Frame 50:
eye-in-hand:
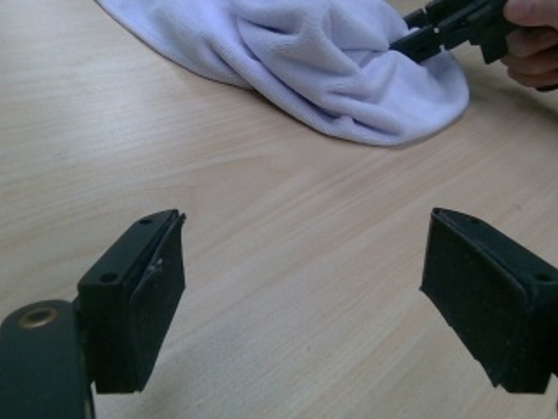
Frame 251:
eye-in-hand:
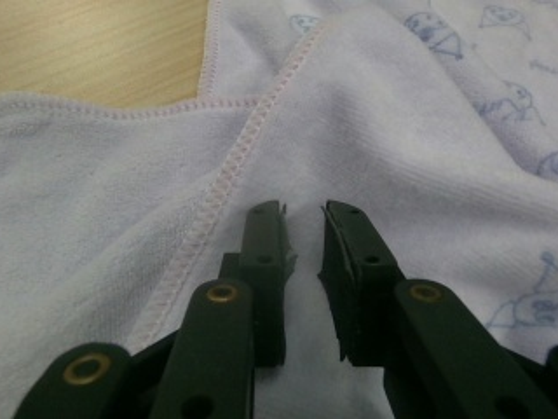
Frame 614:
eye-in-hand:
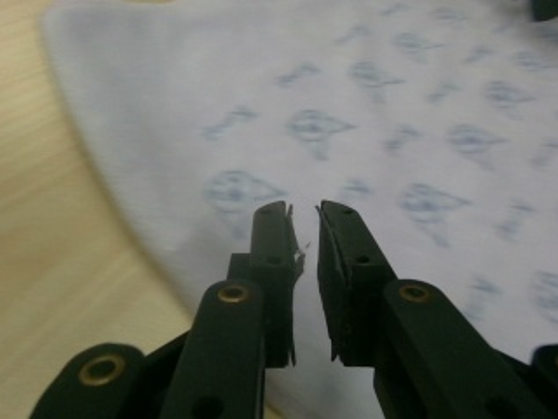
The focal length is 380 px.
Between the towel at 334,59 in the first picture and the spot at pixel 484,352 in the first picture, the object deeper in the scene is the towel at 334,59 in the first picture.
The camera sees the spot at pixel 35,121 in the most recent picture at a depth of 5.8 in.
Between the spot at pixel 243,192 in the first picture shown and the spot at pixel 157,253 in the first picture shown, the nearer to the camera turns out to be the spot at pixel 157,253 in the first picture shown.
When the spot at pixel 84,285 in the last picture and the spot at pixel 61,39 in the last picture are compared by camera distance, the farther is the spot at pixel 61,39 in the last picture.
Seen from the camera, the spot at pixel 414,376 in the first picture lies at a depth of 6.0 in.
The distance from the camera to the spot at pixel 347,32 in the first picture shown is 10.0 in.
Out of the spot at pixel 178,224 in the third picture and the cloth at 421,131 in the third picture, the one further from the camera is the cloth at 421,131 in the third picture.
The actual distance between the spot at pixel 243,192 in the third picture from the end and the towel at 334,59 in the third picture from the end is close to 4.2 in.
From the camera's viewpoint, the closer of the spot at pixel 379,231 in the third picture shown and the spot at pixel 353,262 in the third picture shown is the spot at pixel 353,262 in the third picture shown.
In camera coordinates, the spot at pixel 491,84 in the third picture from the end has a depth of 14.5 in.
